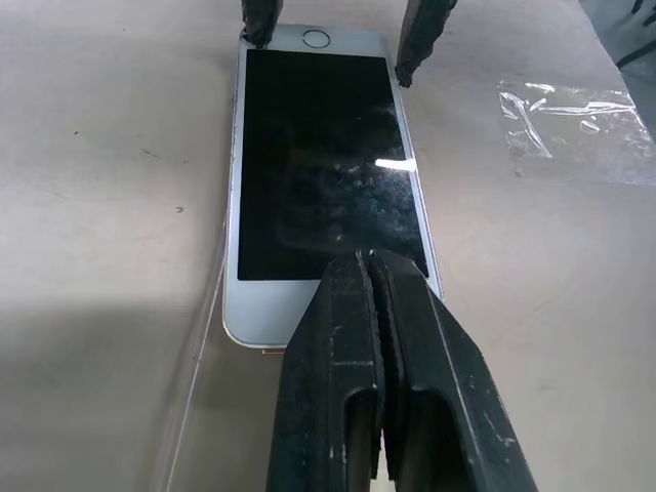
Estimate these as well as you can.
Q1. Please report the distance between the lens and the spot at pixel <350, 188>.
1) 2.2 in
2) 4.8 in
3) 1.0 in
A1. 2)

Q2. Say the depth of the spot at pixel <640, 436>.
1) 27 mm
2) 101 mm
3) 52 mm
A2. 2)

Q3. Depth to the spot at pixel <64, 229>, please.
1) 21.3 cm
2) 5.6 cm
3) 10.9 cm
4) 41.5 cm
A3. 3)

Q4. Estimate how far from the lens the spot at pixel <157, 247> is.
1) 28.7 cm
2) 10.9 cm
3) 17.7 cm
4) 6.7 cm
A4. 2)

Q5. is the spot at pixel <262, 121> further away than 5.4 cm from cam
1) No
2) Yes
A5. 2)

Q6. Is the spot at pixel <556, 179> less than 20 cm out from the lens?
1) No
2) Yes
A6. 2)

